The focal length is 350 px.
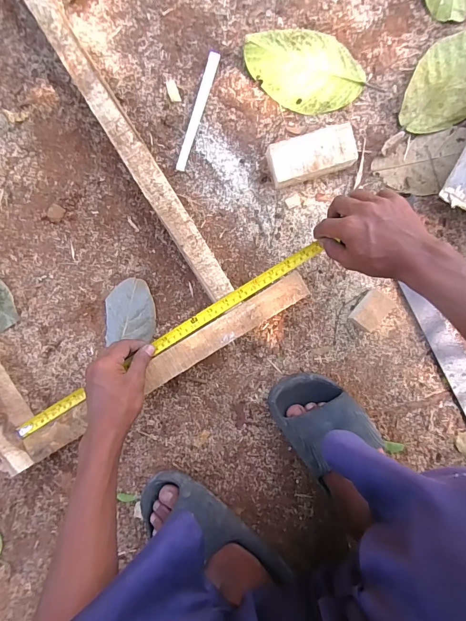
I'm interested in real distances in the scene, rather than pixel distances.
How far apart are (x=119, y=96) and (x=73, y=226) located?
0.217 metres

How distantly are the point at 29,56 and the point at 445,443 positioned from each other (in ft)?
2.893

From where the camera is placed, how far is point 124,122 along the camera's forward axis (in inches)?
19.47

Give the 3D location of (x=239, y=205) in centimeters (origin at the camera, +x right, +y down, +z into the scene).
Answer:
(1.0, -16.5, 54.7)

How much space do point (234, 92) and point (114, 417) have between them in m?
0.502

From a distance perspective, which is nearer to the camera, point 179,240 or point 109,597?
point 109,597

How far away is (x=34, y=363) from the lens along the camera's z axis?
0.552m

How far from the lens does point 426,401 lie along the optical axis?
52.0 centimetres

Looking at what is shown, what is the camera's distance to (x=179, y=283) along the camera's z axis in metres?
0.549

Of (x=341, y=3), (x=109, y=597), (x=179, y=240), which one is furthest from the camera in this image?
(x=341, y=3)

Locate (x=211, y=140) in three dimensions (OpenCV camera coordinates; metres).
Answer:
(-0.034, -0.265, 0.545)

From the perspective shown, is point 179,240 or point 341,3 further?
point 341,3

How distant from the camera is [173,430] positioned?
54.5 centimetres

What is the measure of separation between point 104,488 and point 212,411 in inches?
7.73

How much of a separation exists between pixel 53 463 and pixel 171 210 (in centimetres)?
43.6

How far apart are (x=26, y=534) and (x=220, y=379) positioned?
39.8 centimetres

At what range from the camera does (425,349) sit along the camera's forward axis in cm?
52.3

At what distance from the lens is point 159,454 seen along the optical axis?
0.543m

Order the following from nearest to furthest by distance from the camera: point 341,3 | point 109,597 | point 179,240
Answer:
point 109,597 < point 179,240 < point 341,3

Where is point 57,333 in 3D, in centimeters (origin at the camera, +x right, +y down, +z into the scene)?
(-27.8, 3.7, 55.4)

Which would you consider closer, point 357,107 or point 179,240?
point 179,240

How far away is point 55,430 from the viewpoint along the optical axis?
0.492m

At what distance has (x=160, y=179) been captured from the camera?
0.494 meters
